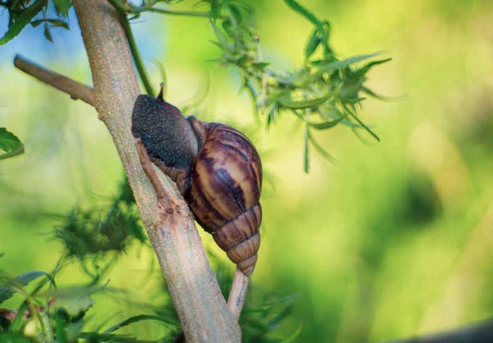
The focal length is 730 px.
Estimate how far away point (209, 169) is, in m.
0.39
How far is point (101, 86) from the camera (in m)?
0.33
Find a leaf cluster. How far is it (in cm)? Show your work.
Location: (102, 226)
Edges: (62, 242), (138, 211)
Size in the image = sqrt((138 - 62)^2 + (242 - 211)^2) = 82 px
Actual size ≈ 4.9 cm
Distance = focal length * actual size / size in the image = 730 * 4.9 / 82 = 43.6 cm
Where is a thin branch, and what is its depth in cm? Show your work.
Location: (136, 52)
Edges: (111, 0), (151, 95)
Size in the image = sqrt((151 - 111)^2 + (95 - 0)^2) = 103 px
Actual size ≈ 4.9 cm
Distance = focal length * actual size / size in the image = 730 * 4.9 / 103 = 34.7 cm
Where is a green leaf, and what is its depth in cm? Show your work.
Location: (143, 318)
Edges: (103, 332), (178, 323)
Size in the image = sqrt((178 - 103)^2 + (332 - 323)^2) = 76 px
Actual size ≈ 3.6 cm
Distance = focal length * actual size / size in the image = 730 * 3.6 / 76 = 34.6 cm
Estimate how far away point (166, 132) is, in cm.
40.0
